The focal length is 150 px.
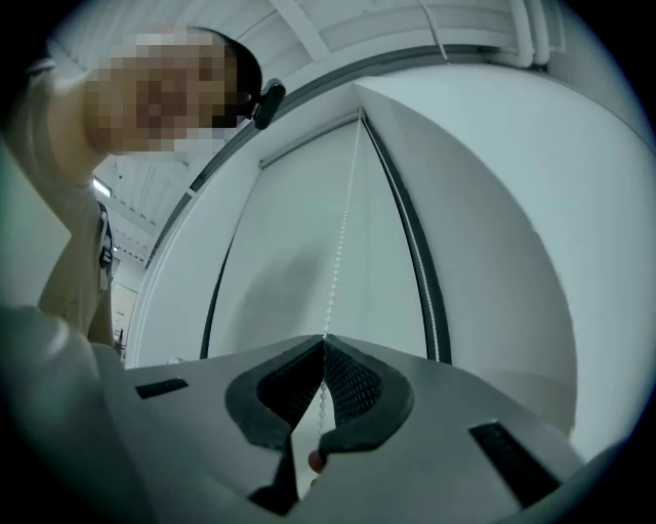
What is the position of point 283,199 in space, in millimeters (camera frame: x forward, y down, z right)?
(612, -261, -173)

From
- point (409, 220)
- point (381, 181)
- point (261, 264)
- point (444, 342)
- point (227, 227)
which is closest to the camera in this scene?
point (444, 342)

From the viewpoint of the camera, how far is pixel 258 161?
0.965 m

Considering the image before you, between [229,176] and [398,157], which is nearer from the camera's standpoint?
[398,157]

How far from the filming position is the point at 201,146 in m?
1.063

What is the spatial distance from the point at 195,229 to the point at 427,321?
0.823 m

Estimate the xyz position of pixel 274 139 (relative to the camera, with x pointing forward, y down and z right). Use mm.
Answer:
(867, -828, -343)

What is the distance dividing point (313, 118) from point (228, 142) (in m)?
0.730

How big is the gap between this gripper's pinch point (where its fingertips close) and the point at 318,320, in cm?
21.7

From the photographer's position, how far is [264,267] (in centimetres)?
46.8

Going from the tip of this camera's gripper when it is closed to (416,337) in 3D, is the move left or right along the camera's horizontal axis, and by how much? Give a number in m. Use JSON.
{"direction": "right", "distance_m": 0.157}

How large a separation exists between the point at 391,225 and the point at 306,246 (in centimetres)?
22.2

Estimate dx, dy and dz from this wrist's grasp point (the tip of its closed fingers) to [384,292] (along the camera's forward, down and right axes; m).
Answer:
(0.168, 0.005, 0.119)

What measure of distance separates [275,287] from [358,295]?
23.2 centimetres

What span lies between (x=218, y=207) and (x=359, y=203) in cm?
67.7

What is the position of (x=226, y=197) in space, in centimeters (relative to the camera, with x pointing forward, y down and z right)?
(70.2, -33.9, -52.0)

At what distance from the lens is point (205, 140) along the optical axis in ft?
3.343

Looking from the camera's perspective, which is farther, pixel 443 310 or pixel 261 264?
pixel 261 264

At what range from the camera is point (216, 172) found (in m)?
1.110

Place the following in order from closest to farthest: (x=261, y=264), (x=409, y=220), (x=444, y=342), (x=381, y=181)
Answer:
(x=444, y=342)
(x=409, y=220)
(x=381, y=181)
(x=261, y=264)

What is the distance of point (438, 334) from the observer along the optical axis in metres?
0.200

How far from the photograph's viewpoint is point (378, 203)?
1.220 ft

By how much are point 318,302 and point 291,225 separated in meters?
0.283

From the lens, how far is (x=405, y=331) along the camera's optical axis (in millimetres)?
229

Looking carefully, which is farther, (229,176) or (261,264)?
(229,176)

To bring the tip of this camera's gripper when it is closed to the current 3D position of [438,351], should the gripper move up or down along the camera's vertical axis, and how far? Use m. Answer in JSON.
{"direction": "down", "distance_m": 0.088}

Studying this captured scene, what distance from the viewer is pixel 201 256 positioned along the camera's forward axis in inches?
21.83
